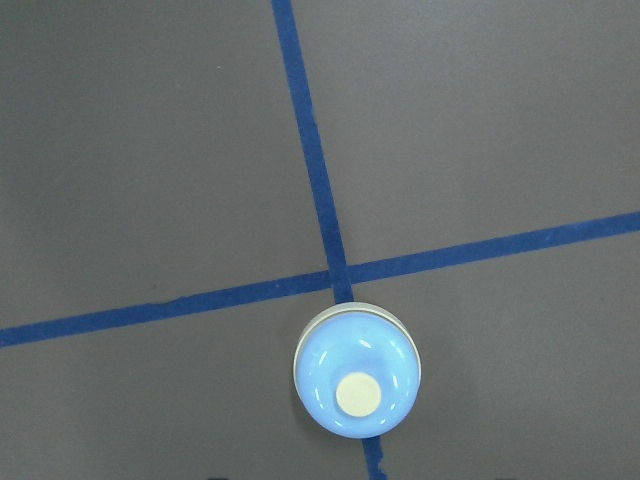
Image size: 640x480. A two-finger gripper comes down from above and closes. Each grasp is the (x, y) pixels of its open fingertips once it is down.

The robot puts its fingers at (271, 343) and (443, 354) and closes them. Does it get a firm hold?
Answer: Yes

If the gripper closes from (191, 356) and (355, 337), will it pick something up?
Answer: No

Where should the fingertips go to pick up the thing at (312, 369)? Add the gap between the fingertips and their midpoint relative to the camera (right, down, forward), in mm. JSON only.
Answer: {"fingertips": [[273, 370], [440, 356]], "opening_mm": 84, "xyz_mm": [18, 63, 230]}

